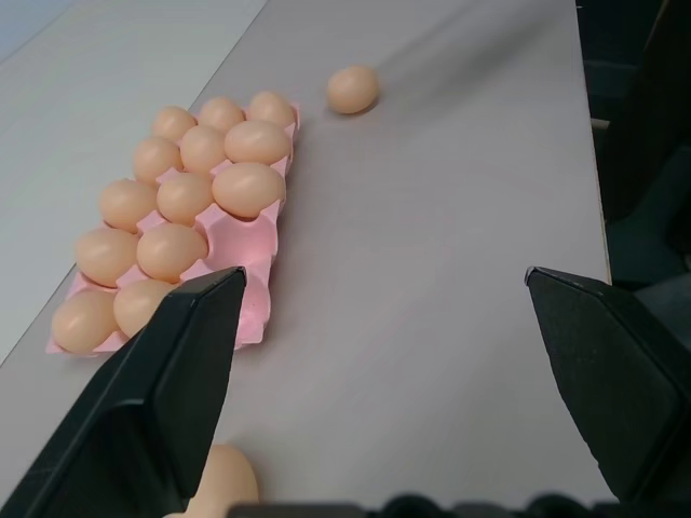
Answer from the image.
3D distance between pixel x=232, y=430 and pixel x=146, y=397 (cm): 19.0
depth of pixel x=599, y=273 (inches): 9.6
